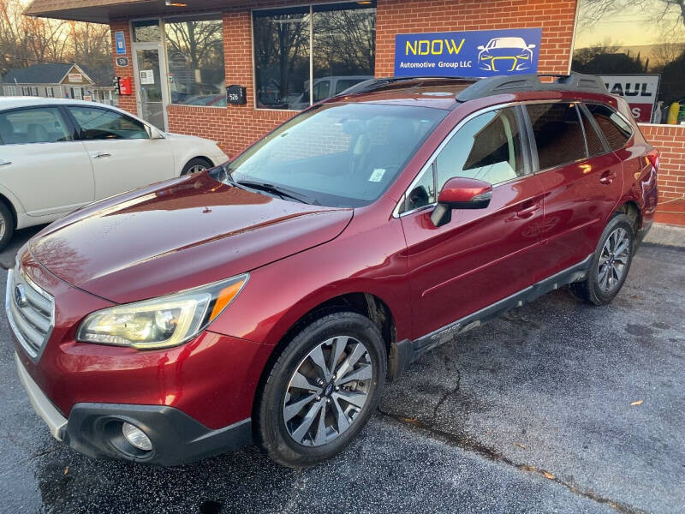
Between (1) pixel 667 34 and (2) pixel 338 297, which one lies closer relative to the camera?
(2) pixel 338 297

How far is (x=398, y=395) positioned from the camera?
3.24 m

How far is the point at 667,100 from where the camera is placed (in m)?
7.33

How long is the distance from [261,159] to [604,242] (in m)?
2.78

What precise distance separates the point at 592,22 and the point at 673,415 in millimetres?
6067

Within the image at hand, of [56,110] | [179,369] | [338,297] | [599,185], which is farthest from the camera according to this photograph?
[56,110]

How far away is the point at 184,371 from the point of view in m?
2.04

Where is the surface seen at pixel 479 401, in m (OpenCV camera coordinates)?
(0.82, 0.87, 3.18)

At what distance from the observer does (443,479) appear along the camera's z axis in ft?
8.29

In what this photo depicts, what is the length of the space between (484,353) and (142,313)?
2.52m

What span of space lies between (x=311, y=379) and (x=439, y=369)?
1.35 metres

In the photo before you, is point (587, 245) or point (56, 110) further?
point (56, 110)

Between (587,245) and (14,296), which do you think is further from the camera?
(587,245)

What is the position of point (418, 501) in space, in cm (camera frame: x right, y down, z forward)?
(34, 111, 239)

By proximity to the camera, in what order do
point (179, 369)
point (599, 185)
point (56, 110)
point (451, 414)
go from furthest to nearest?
1. point (56, 110)
2. point (599, 185)
3. point (451, 414)
4. point (179, 369)

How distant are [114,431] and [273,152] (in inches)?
83.7

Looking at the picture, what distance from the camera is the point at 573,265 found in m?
3.99

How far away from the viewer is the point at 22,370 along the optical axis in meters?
2.42

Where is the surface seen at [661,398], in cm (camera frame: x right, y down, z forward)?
(196, 87, 323)

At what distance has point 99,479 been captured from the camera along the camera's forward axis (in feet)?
8.25

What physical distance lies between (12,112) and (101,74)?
6391cm

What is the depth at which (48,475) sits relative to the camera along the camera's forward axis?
8.31 ft

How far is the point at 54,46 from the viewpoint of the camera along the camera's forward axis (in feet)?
205
